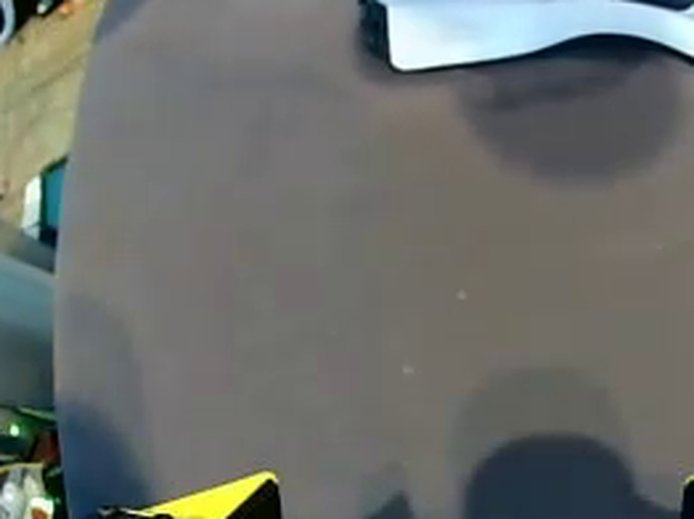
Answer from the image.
Prompt: Is pixel <104, 144> nearer to the point the photo was taken from than pixel <652, 303>?
Response: No.

Prompt: Which is at less depth: pixel <578, 345> or pixel <205, 266>?
Response: pixel <578, 345>

Prompt: What's the length of the vector from pixel <652, 303> to pixel <104, 144> in centimeters? Digits only.
Response: 32.5

Prompt: Checking: how far is pixel <199, 414> from my camera right now in centimeters? Digits only.
Response: 25.2

Prompt: i need the depth for pixel <676, 67>
Answer in centimeters. Digits only.
Response: 22.1

Prompt: Could you check if pixel <210, 470> is closer to the camera than 34 centimeters?
Response: Yes.

